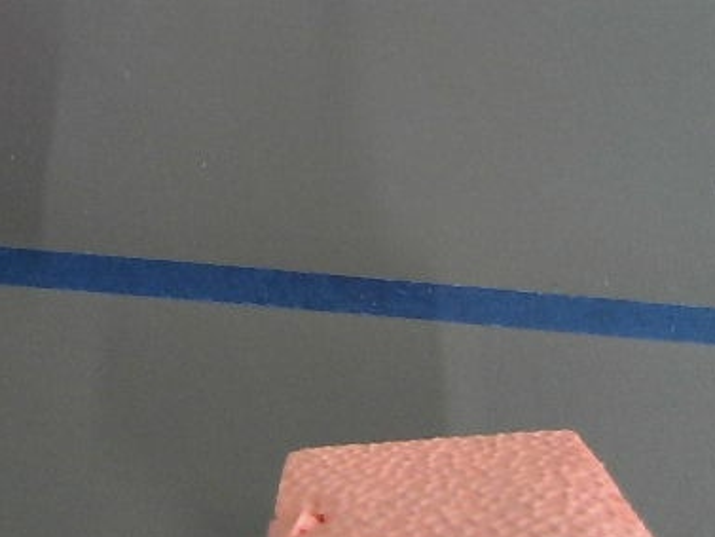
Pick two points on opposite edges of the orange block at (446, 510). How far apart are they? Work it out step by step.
Physical size: about 5.7 cm
Edge pixels: (275, 510), (634, 510)
Apparent size = 634 - 275 = 359 px
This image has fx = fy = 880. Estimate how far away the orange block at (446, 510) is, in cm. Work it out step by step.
Depth = focal length * physical size / apparent size = 880 * 5.7 / 359 = 14.0 cm
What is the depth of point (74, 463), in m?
0.227
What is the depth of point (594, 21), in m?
0.245
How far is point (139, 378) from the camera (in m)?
0.230
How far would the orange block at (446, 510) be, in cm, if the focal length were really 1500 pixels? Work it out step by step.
Depth = focal length * physical size / apparent size = 1500 * 5.7 / 359 = 23.8 cm
